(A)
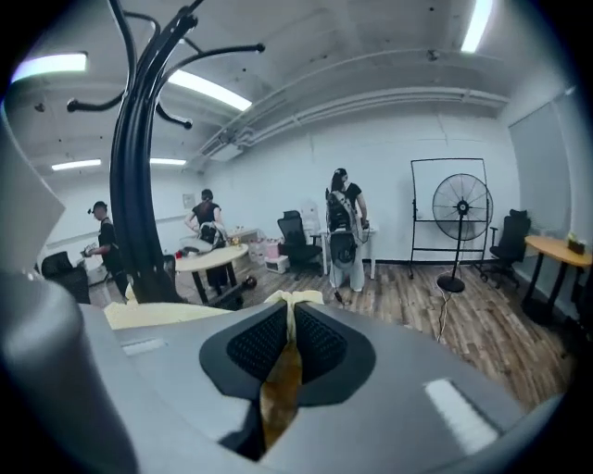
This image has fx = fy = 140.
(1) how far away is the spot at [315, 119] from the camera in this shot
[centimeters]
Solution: 201 cm
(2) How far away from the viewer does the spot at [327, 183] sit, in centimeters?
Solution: 251 cm
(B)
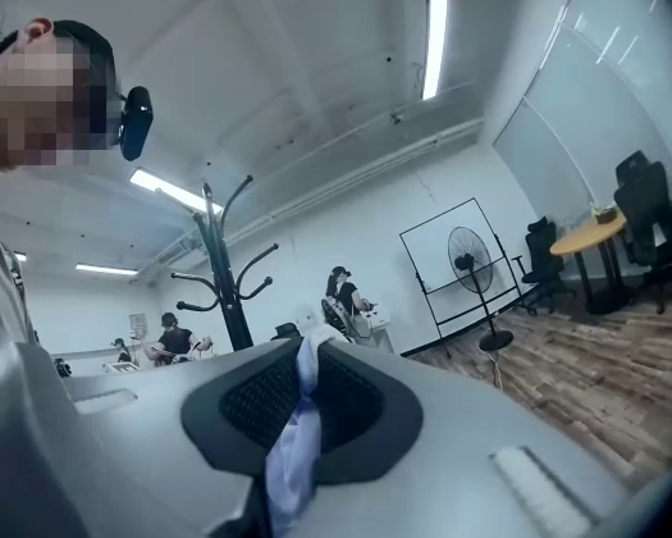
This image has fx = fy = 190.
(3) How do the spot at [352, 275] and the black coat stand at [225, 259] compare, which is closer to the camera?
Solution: the black coat stand at [225, 259]
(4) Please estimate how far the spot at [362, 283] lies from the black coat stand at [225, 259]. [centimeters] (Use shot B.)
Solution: 262 cm
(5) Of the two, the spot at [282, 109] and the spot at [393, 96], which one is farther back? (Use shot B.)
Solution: the spot at [393, 96]
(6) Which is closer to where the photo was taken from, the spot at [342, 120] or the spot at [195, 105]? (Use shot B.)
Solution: the spot at [195, 105]
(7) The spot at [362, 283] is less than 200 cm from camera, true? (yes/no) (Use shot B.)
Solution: no
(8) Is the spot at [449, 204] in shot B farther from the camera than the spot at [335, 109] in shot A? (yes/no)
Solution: yes
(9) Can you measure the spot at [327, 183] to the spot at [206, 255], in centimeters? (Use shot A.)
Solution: 229 cm
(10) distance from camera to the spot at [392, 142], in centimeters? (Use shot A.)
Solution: 181 cm
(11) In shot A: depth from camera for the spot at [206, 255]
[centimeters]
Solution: 153 cm
